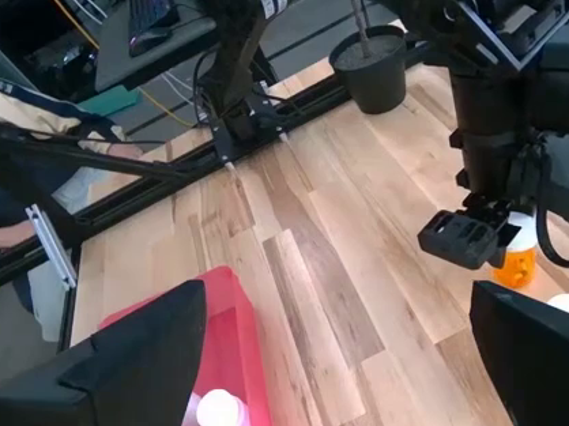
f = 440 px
The orange white-capped bottle, left of the hand or right of it? Answer in JSON.
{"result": "right"}

depth of the orange white-capped bottle
(in inches) Answer in JSON.
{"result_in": 16.9}

